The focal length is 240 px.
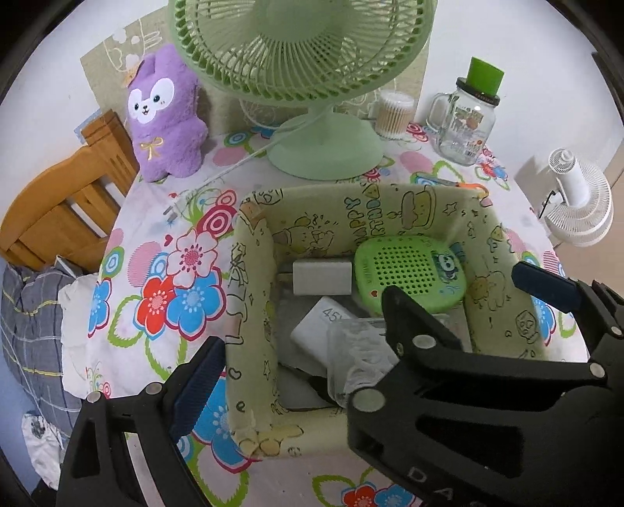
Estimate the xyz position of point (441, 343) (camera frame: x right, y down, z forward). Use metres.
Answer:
(0.040, 0.023, 0.067)

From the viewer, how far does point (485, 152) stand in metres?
0.350

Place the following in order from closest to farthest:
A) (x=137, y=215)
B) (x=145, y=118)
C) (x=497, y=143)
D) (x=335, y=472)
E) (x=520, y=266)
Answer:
(x=520, y=266) < (x=335, y=472) < (x=145, y=118) < (x=137, y=215) < (x=497, y=143)

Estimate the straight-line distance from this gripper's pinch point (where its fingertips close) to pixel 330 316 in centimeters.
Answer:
5.1

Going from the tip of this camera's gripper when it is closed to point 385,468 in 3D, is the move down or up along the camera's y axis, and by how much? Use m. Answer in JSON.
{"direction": "down", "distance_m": 0.018}

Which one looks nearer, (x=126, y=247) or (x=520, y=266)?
(x=520, y=266)

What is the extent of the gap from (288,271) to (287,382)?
10.0 centimetres

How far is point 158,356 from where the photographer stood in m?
0.198

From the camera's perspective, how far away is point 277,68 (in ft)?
0.455

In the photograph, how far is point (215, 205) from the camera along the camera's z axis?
0.284 meters

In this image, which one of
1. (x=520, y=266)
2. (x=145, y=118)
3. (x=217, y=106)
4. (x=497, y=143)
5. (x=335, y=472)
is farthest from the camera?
(x=497, y=143)

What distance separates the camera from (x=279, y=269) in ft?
0.719

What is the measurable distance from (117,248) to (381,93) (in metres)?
0.472

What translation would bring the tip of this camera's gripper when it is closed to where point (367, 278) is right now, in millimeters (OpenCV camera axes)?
(38, -31, 41)

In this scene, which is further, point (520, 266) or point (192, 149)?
point (192, 149)

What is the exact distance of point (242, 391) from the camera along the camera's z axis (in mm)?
103

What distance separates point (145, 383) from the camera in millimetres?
185

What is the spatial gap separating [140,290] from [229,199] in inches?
6.35

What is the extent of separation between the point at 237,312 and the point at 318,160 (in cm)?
24.9

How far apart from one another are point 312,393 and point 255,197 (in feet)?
0.514

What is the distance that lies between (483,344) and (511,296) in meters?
0.052

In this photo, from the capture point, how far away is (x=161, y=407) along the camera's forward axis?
0.061m

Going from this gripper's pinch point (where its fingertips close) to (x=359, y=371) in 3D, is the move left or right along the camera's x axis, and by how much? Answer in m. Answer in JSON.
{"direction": "right", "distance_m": 0.028}

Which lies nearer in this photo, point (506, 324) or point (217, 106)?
point (506, 324)

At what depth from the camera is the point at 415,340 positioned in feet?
0.218

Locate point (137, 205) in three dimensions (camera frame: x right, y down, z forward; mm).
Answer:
(-287, -109, 298)

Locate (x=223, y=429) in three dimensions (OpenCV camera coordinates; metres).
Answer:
(-0.082, 0.140, 0.170)
